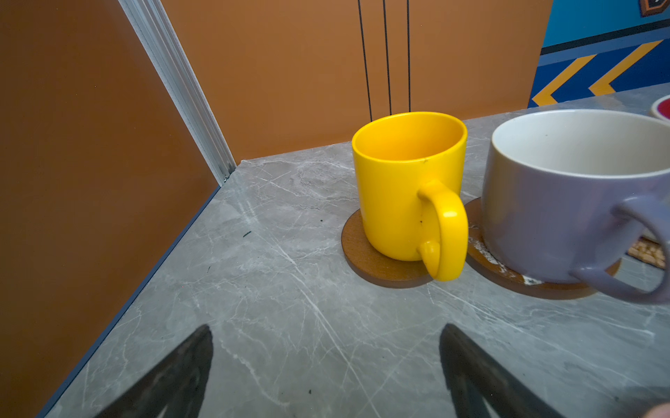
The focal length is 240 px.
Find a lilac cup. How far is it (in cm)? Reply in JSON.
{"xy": [565, 202], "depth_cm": 12.9}
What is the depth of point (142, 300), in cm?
26.4
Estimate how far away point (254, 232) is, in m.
0.313
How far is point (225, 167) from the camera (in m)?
0.537
